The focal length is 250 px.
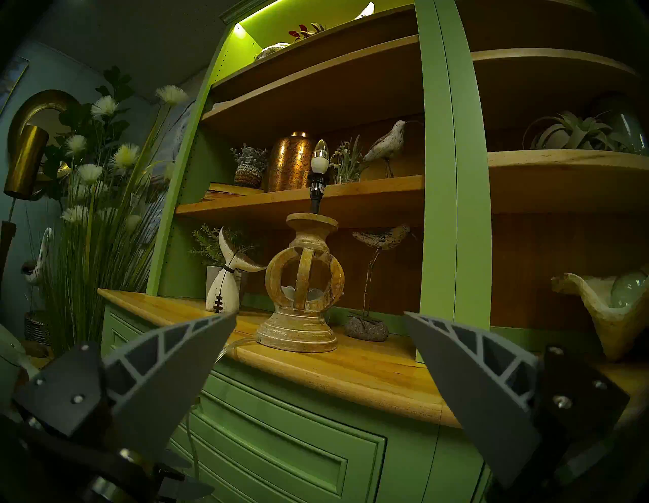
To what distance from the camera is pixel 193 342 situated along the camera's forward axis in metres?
0.079

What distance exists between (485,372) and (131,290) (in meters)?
1.445

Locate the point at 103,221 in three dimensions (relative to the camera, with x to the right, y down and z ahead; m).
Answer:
(-0.922, -0.119, 0.922)

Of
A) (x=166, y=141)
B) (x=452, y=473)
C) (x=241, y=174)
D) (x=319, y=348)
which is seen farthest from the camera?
(x=166, y=141)

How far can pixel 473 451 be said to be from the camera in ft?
0.644

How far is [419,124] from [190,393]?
2.797 feet

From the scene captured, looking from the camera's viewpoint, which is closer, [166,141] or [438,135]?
[438,135]

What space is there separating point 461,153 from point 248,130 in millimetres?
825

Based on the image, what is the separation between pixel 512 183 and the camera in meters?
0.420

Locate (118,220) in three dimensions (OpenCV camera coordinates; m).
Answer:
(-0.875, -0.127, 0.959)

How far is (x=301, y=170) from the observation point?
71.5 centimetres

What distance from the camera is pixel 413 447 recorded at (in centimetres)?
22.4

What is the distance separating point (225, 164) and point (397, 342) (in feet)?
3.094

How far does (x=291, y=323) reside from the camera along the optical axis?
15.04 inches

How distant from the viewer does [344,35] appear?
64.7cm

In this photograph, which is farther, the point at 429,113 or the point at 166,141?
the point at 166,141

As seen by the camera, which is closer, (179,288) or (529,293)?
(529,293)

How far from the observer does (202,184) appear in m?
0.929

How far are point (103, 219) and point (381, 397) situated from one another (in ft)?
4.033

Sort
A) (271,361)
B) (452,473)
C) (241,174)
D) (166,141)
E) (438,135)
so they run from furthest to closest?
(166,141) → (241,174) → (438,135) → (271,361) → (452,473)

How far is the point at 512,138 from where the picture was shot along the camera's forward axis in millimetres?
576

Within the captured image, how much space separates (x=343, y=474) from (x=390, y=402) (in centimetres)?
12.3

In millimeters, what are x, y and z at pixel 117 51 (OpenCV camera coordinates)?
(-1604, -1570, 1443)
